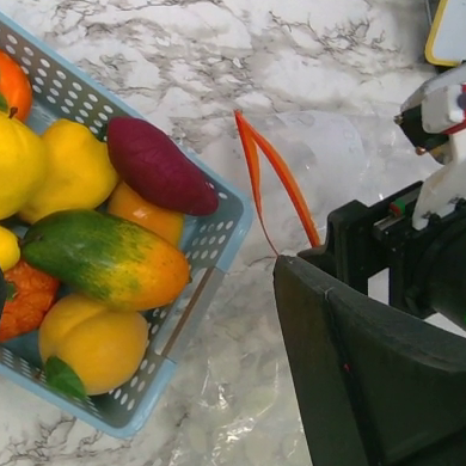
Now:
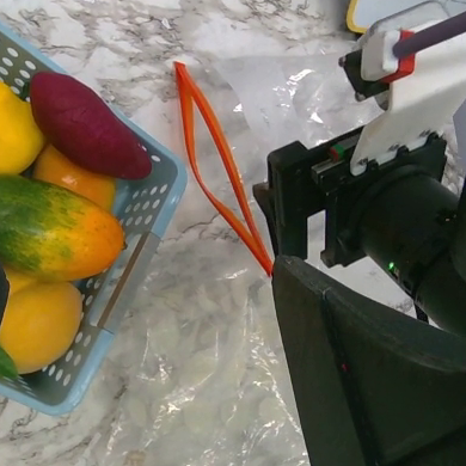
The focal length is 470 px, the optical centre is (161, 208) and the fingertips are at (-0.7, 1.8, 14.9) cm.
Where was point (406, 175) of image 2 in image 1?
out of view
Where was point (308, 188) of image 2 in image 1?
[371, 246]
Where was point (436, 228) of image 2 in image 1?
out of view
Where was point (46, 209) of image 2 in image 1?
[117, 243]
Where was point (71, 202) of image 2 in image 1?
[140, 237]
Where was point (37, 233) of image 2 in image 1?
[109, 266]
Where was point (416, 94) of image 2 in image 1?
out of view
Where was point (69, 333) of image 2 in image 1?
[135, 360]
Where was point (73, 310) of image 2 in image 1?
[139, 337]
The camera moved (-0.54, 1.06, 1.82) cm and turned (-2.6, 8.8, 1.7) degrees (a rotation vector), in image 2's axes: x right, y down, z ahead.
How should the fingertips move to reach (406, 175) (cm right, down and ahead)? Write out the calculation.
Same point in image 1: out of view, so can't triangulate
Estimated depth ≈ 26.4 cm
Right of the camera = (x − centre x) × depth ÷ focal length = (406 − 161) × 26.4 ÷ 470 = 13.8 cm
Down from the camera = (y − centre y) × depth ÷ focal length = (175 − 208) × 26.4 ÷ 470 = -1.9 cm
Offset = (right, down, depth) − fingertips = (13.8, -1.9, 26.4) − (-0.7, 1.8, 14.9) = (14.5, -3.7, 11.5) cm
Would the fingertips close on that exact spot? no
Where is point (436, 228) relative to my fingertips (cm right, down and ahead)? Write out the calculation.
Same point in image 1: out of view, so can't triangulate
Estimated depth ≈ 23.7 cm
Right of the camera ≈ 14.1 cm
Down from the camera ≈ 1.0 cm
Offset = (right, down, depth) − fingertips = (14.1, 1.0, 23.7) − (-0.7, 1.8, 14.9) = (14.8, -0.8, 8.8) cm
Would the fingertips close on that exact spot? no
